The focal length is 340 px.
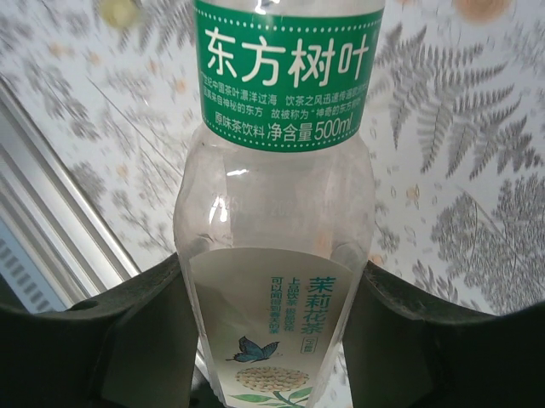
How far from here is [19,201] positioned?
338 mm

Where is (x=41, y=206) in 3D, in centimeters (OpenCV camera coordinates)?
(-23.4, 0.3, 33.4)

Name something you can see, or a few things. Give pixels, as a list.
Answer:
- slim clear bottle [281, 212]

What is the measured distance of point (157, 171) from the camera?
1.017 feet

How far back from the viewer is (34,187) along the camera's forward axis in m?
0.333

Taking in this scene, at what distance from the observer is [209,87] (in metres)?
0.070

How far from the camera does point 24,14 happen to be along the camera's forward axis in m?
0.317

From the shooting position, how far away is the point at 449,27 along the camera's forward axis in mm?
259

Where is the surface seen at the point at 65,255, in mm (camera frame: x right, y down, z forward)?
(-211, 53, 335)

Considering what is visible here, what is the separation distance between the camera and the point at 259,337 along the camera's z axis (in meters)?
0.100

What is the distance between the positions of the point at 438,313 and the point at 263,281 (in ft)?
0.133

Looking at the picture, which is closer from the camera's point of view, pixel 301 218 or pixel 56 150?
pixel 301 218

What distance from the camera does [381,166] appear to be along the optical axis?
277 mm

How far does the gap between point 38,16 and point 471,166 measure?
41.1 cm

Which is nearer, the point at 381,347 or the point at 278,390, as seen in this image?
the point at 381,347

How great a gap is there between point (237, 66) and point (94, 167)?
1.000ft

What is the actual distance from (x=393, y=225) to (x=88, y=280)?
29.7cm

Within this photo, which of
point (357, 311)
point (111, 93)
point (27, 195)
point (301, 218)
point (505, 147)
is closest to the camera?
point (301, 218)
